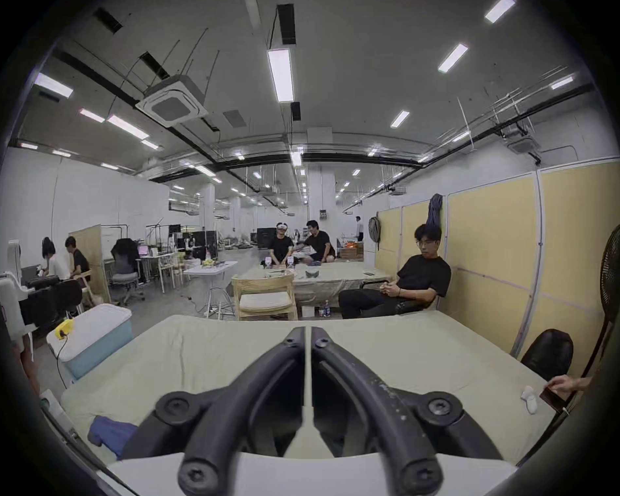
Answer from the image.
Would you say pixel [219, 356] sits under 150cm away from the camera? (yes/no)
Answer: yes
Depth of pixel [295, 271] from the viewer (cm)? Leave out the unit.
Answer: 256.0
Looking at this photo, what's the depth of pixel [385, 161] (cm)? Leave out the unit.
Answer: 600.6
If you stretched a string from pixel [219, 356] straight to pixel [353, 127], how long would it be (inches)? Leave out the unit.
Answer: 312.4
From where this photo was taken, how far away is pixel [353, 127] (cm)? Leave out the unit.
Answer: 625.0
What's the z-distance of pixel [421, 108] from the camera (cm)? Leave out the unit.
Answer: 418.6
